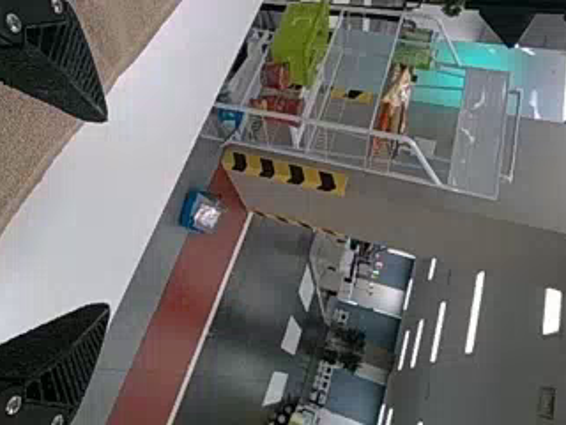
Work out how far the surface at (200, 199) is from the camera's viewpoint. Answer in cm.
Approx. 210.4 centimetres

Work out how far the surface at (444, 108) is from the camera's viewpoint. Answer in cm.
Approx. 239.0 centimetres

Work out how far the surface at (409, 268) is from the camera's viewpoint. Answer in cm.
Approx. 1030.2 centimetres

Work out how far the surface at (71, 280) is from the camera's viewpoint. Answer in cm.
Approx. 33.2 centimetres

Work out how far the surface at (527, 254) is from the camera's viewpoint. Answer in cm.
Approx. 226.6 centimetres

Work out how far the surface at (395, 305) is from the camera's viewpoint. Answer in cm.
Approx. 1078.1 centimetres

